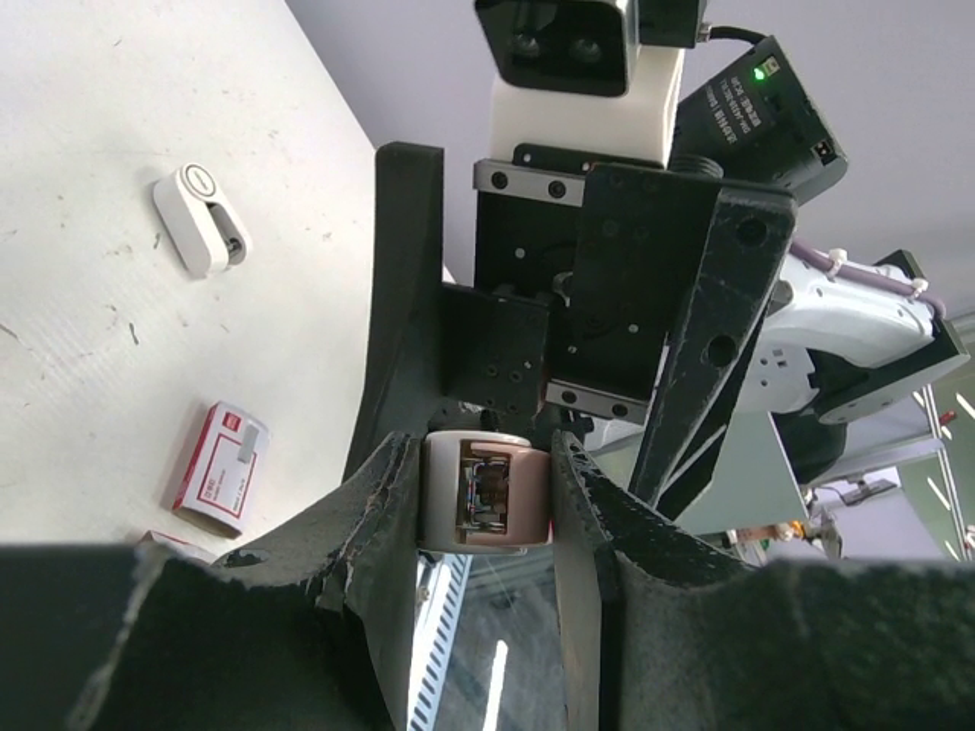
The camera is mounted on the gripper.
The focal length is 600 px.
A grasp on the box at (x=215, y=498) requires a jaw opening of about 3.8 centimetres.
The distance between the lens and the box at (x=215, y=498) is 31.2 centimetres.
